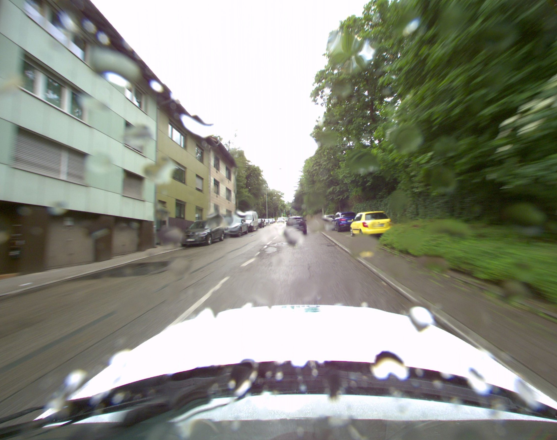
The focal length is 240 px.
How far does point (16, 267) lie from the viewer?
844 cm

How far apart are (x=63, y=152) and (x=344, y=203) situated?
2900 centimetres

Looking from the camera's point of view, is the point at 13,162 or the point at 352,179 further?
the point at 352,179

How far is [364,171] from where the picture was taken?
16429 mm

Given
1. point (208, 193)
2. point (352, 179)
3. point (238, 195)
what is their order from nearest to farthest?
point (352, 179) < point (208, 193) < point (238, 195)

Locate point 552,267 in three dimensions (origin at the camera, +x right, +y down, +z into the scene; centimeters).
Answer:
(383, 66, 309)

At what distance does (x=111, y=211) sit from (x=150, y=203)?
3.07m

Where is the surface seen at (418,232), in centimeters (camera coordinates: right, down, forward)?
(451, 40, 743)

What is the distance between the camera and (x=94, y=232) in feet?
37.7

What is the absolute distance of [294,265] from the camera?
742cm

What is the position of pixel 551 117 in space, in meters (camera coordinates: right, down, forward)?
(3.82, -1.41, 3.04)

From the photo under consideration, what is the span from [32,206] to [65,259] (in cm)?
236

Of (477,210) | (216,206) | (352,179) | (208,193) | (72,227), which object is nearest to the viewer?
(477,210)

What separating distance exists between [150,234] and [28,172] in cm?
688

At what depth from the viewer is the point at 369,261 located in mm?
6959

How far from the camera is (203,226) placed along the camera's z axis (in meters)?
15.4

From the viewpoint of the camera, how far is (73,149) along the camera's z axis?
10432 mm

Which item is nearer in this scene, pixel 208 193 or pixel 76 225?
pixel 76 225

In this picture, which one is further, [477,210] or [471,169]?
[477,210]

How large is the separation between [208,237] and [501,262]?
573 inches

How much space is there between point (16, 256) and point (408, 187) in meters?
16.2

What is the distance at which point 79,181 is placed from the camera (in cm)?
1069

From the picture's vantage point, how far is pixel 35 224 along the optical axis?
8849mm
